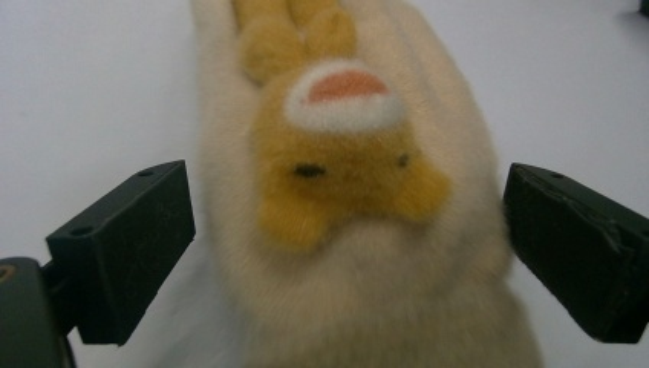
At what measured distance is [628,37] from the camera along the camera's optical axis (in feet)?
0.53

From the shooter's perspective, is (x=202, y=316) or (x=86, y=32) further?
(x=86, y=32)

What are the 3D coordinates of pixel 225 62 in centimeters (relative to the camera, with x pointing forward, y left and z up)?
(11.8, 3.5, 4.4)

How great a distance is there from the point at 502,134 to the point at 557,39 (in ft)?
0.21

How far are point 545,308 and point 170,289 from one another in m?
0.13

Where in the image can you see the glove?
(345, 154)

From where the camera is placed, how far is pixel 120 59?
0.14 metres

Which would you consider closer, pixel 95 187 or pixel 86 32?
pixel 95 187

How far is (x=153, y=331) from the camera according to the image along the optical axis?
0.356 feet

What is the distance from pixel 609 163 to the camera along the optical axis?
14.0cm

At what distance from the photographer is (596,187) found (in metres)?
0.14

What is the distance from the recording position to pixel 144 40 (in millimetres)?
144

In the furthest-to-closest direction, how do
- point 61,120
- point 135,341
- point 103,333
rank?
point 61,120
point 135,341
point 103,333

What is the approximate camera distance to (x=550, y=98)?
14.7cm

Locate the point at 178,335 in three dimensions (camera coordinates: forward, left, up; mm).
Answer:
(109, 48, -50)

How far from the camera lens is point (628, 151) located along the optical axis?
14.2cm

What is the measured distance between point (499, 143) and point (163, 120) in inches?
5.45

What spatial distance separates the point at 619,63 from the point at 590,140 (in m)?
0.05
